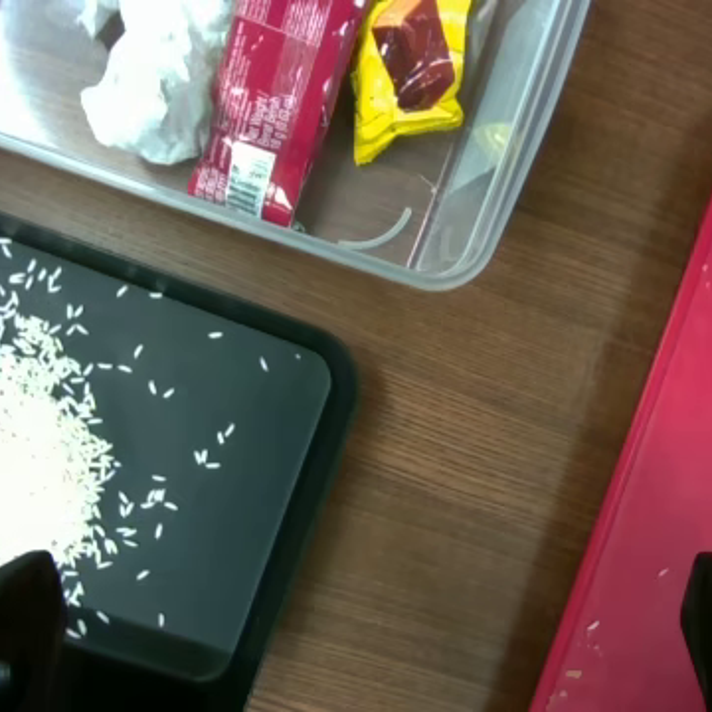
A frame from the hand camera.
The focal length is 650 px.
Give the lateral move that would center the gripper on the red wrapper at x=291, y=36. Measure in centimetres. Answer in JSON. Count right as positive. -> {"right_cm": -3.4}
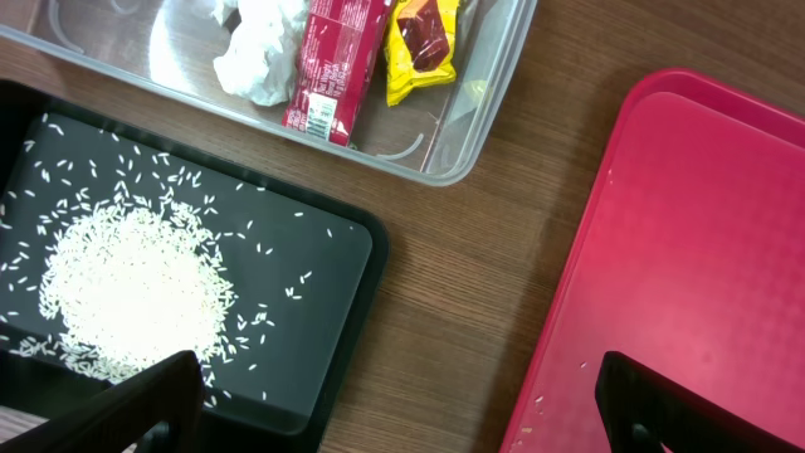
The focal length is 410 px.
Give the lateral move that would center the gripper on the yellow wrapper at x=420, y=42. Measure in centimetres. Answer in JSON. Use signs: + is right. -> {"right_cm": 1.1}
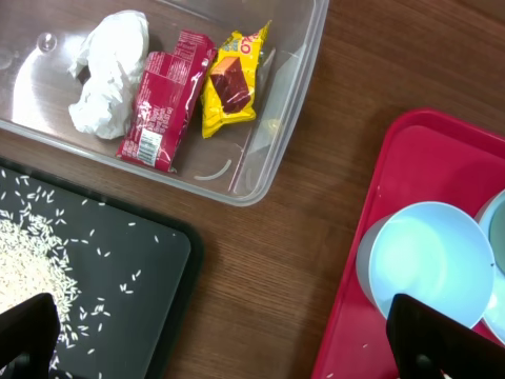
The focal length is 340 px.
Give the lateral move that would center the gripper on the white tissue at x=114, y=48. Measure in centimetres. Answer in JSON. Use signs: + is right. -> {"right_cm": -9.1}
